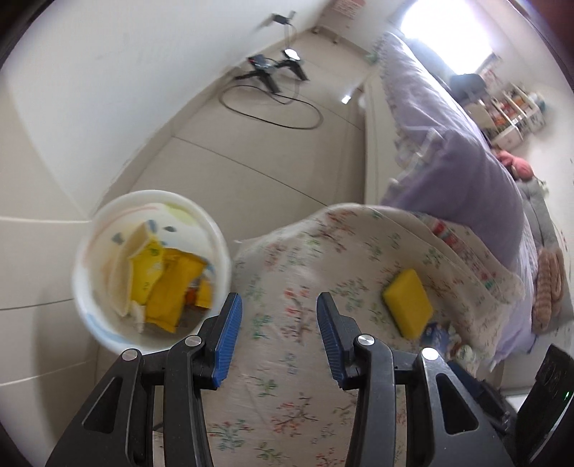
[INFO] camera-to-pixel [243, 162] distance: 69 centimeters.
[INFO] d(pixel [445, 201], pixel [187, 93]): 76 centimeters.
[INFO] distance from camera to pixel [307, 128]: 87 centimeters.
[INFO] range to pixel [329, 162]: 84 centimeters.
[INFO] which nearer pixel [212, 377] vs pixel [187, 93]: Pixel [212, 377].
